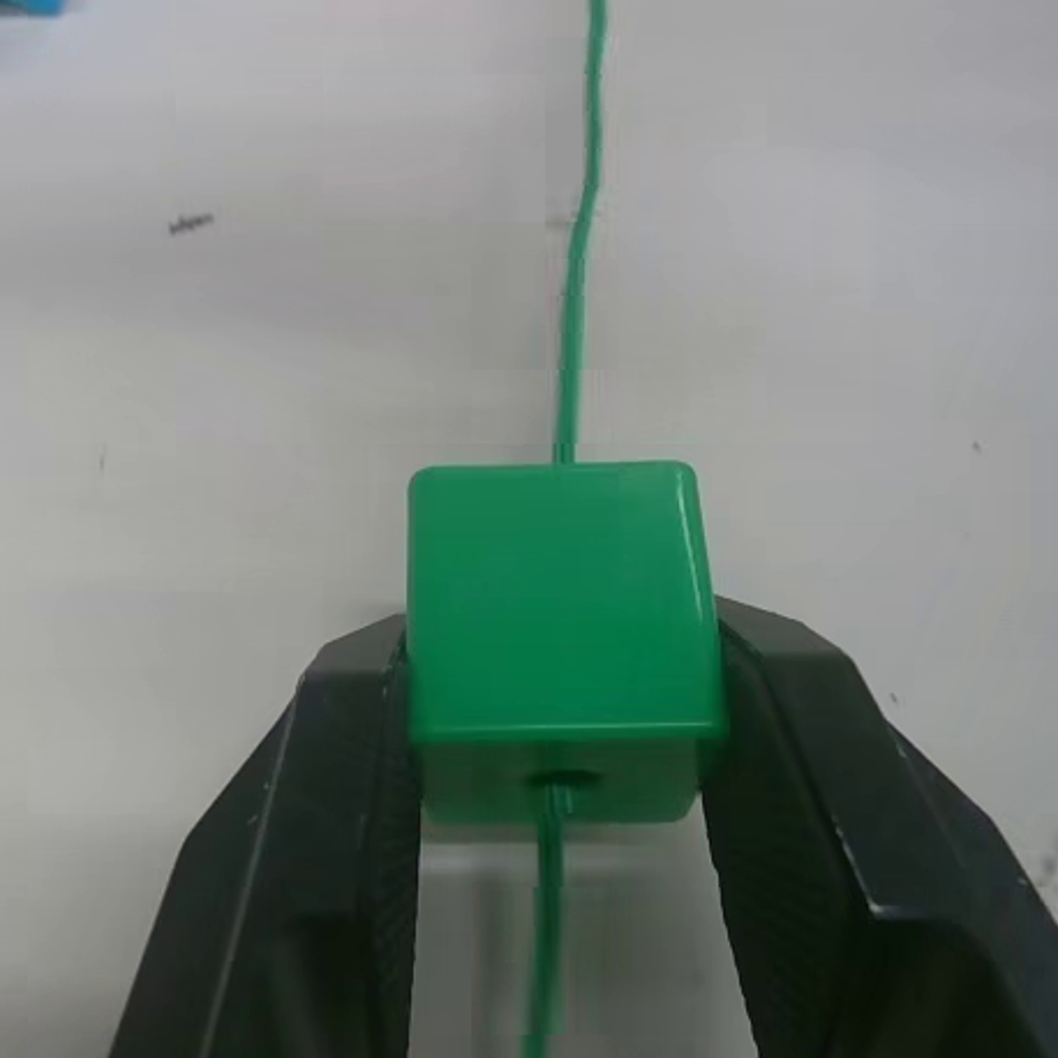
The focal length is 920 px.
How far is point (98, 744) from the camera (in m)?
0.108
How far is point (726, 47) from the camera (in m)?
0.172
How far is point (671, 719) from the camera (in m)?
0.078
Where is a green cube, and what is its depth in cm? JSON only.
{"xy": [557, 624], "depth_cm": 8.3}
